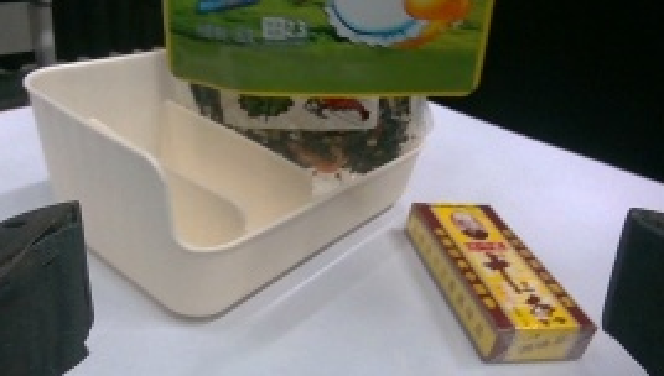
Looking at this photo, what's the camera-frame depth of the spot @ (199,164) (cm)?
33.7 centimeters.
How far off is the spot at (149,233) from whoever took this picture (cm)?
23.8 centimeters.
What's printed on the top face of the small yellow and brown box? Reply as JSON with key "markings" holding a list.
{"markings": ["portrait", "dark characters"]}
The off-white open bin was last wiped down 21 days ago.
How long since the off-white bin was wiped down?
21 days
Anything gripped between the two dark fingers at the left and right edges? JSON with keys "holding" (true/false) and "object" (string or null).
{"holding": false, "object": null}
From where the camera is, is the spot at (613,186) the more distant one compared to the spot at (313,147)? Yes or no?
Yes.
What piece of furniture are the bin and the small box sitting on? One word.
Table
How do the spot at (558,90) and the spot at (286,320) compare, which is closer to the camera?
The spot at (286,320).
